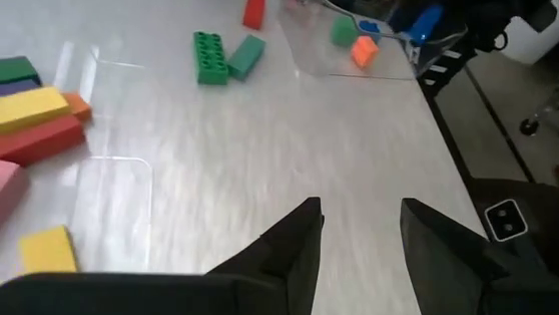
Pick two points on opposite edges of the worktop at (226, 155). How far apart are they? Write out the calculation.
Real size: about 44.8 cm
Opposite edges: (64, 155), (450, 155)
Size in pixels = 450 - 64 = 386 px
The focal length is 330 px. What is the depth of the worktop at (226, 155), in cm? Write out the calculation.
Depth = focal length * real size / size in pixels = 330 * 44.8 / 386 = 38.3 cm
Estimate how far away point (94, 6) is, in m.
0.368
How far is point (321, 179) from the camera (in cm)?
36.0
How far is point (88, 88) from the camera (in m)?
0.310
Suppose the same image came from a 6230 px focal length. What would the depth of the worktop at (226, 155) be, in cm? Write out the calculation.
Depth = focal length * real size / size in pixels = 6230 * 44.8 / 386 = 723.1 cm
